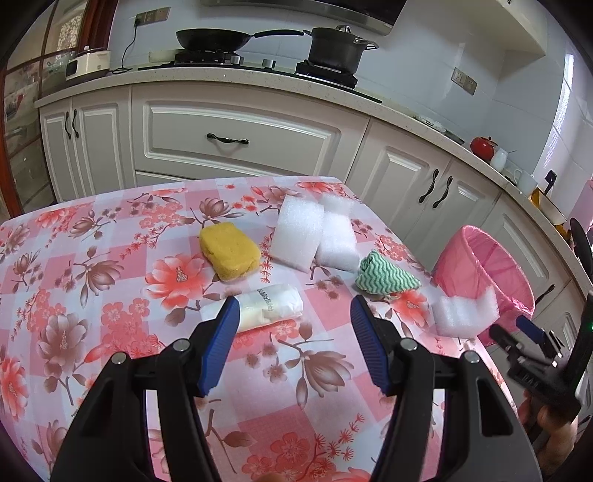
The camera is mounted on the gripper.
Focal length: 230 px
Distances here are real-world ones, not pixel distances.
Kindly provide the distance between point (433,283) and point (407,270).
=> roughly 2.2 inches
Which of point (433,283) and point (145,103) is at the front, depth-wise?
=> It's point (433,283).
Compare the depth of point (407,270) and point (194,382); which is closer to the camera?
=> Should be point (194,382).
